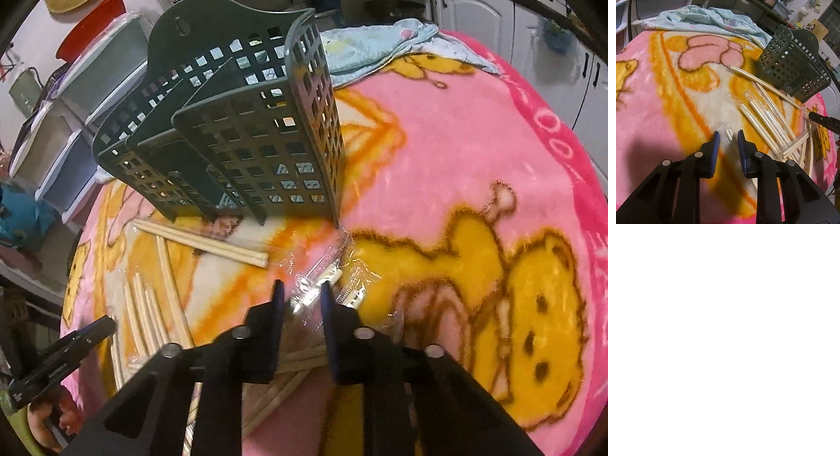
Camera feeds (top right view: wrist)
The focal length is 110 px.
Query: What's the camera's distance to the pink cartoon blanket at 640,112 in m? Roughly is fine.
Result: 0.09 metres
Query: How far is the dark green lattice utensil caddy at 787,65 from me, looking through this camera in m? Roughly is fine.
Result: 0.17 metres
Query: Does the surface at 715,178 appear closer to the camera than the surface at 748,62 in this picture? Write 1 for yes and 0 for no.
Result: 1
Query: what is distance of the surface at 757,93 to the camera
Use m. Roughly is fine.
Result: 0.18 metres
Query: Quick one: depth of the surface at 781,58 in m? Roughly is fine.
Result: 0.16 metres
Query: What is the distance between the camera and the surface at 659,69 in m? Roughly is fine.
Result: 0.13 metres
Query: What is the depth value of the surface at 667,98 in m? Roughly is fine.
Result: 0.12 metres
